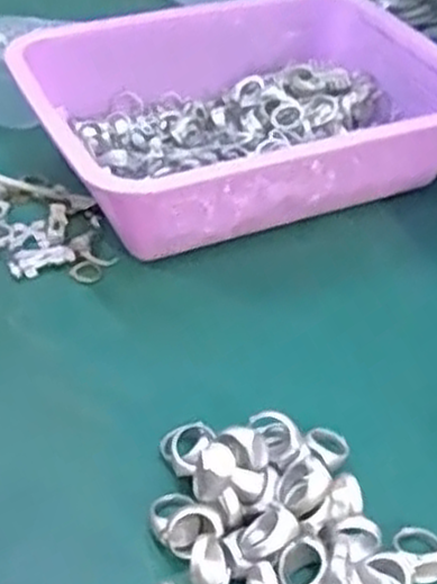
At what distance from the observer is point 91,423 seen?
1.486 feet

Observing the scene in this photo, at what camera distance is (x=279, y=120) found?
60.4cm

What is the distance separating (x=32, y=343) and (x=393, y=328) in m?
0.220

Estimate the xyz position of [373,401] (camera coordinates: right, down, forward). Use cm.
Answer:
(9.0, 6.3, 48.3)

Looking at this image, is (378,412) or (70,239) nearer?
(378,412)

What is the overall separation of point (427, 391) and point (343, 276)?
0.325 ft

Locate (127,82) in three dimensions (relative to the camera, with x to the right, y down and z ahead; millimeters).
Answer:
(-70, -162, 660)

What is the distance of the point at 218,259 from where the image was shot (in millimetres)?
558

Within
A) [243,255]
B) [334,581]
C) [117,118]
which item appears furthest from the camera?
[117,118]

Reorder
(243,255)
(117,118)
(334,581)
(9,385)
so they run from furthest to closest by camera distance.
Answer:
(117,118), (243,255), (9,385), (334,581)

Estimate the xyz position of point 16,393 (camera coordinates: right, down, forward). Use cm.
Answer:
(-11.1, 5.6, 46.5)

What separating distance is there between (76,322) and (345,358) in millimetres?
162

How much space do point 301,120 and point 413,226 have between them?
110mm

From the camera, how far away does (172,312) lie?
516 millimetres

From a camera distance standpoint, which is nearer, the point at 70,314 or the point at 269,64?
the point at 70,314

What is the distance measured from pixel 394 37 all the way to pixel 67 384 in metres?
0.387

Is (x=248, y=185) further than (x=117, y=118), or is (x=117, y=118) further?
(x=117, y=118)

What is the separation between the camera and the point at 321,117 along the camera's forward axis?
605mm

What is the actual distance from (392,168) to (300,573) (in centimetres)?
31.3

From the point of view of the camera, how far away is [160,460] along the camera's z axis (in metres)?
0.432

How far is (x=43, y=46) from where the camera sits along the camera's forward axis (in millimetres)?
617

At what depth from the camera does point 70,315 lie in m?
0.510

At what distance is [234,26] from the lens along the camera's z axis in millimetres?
680
